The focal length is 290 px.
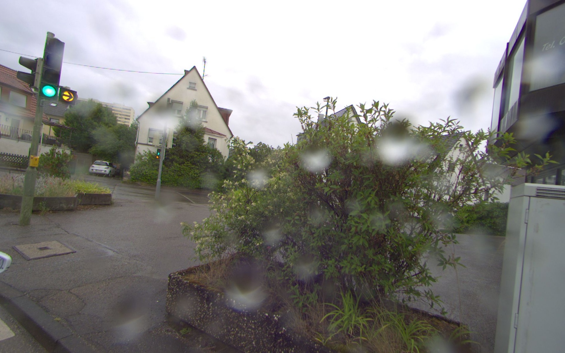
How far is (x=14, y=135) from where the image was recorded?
27.1m

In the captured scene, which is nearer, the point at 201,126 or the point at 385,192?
the point at 385,192

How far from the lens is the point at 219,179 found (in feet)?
83.0

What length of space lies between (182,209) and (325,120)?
8.85 meters

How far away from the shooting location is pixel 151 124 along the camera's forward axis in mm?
26350

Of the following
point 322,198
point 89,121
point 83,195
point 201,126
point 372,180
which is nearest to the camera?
point 372,180

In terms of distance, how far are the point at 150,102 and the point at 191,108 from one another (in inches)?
278

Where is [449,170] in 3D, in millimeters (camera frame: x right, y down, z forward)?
(1398, -117, 2456)

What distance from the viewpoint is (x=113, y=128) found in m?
32.1

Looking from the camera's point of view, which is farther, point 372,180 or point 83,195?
point 83,195

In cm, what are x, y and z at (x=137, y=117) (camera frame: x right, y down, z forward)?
(-1592, -706, 3166)

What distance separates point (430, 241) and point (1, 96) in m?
36.6

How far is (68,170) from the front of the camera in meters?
8.15

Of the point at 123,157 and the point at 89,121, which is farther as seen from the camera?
the point at 89,121

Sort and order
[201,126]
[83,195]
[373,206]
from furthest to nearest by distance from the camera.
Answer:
[201,126]
[83,195]
[373,206]

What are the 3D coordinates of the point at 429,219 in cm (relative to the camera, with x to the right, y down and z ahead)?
(115, 27, 230)

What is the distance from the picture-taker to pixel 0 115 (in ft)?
84.2

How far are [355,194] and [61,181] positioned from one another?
888cm

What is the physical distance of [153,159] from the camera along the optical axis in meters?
23.8

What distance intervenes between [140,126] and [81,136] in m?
15.8

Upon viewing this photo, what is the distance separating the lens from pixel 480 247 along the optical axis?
797 cm

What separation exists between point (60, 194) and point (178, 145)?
59.8 ft

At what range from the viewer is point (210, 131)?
27387mm
